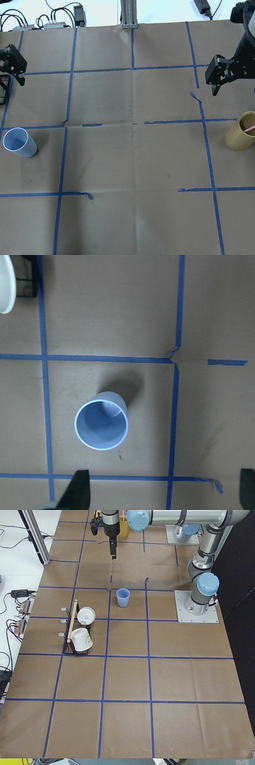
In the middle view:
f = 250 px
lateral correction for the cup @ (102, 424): left
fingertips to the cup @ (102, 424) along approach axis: 11 in
